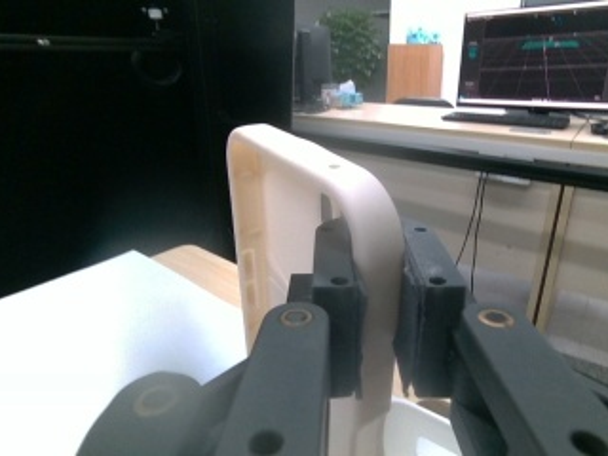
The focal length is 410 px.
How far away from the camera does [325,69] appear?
7.263 ft

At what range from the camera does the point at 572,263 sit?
1251 mm

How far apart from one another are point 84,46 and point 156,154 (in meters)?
0.420

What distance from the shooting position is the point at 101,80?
1.405m

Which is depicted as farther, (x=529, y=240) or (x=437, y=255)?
(x=529, y=240)

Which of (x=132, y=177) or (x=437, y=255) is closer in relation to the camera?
(x=437, y=255)

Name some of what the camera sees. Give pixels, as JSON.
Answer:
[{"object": "cream lid", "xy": [287, 219]}]

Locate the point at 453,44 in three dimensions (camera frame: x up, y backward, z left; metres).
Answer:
(1.857, -4.055, -1.513)

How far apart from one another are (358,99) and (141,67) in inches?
37.20

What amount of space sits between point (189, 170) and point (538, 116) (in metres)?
1.355

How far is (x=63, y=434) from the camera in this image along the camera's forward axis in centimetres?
37.6

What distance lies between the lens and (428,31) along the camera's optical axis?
4194 mm

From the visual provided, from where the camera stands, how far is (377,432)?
0.328ft

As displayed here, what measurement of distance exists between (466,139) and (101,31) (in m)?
1.223

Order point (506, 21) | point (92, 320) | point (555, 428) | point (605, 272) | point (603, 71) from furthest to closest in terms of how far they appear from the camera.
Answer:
point (506, 21) > point (603, 71) > point (605, 272) > point (92, 320) > point (555, 428)

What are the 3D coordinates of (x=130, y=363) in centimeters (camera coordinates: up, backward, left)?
(-14.6, -45.6, 18.5)

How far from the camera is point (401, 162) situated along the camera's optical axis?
1.526m

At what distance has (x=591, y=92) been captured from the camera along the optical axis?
1.332 metres
